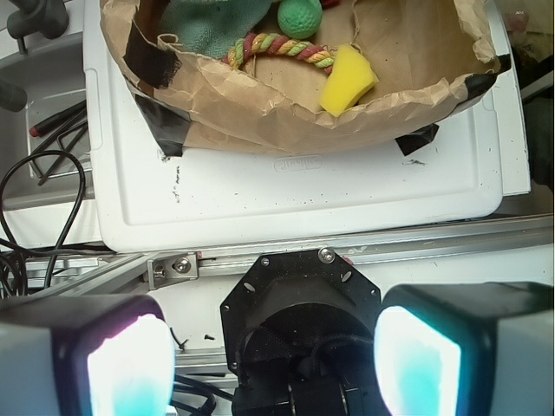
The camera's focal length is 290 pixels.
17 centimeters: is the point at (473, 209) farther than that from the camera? Yes
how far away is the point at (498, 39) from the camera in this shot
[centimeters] Approx. 27.1 centimeters
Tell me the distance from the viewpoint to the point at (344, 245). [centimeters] Approx. 29.0 centimeters
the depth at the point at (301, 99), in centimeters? Approx. 28.1 centimeters
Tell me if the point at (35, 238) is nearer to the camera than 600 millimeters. Yes
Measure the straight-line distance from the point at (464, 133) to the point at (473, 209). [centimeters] Approx. 8.1 centimeters
